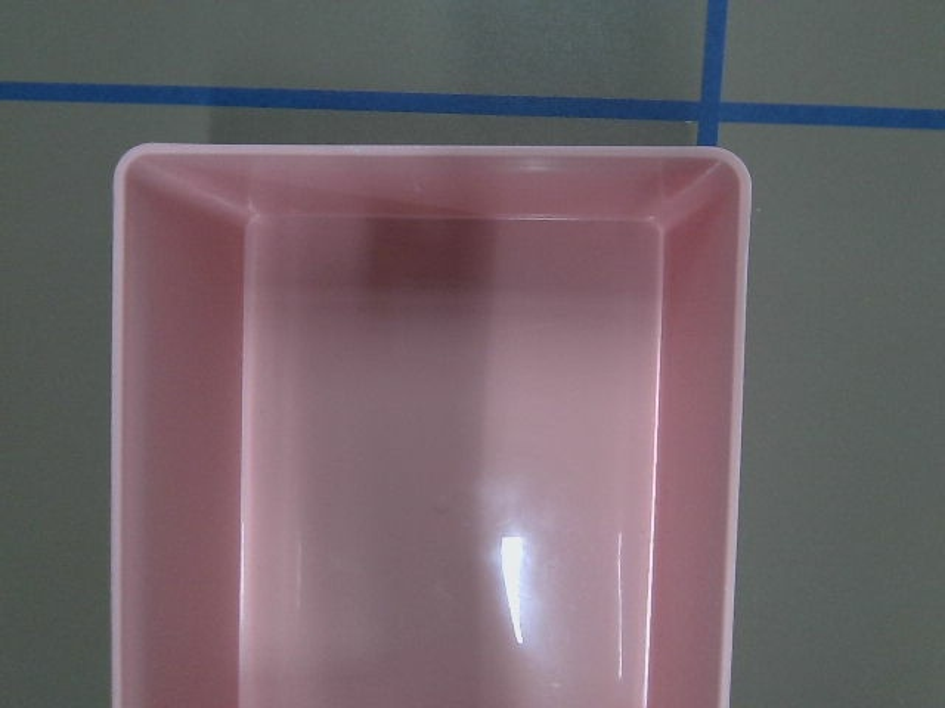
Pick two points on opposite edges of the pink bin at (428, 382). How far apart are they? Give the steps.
Physical size ≈ 24.7 cm
Edges: (114, 426), (739, 429)
Size in pixels = sqrt((739 - 114)^2 + (429 - 426)^2) = 625 px
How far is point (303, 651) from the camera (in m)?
0.375
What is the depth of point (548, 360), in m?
0.360
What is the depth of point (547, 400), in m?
0.361
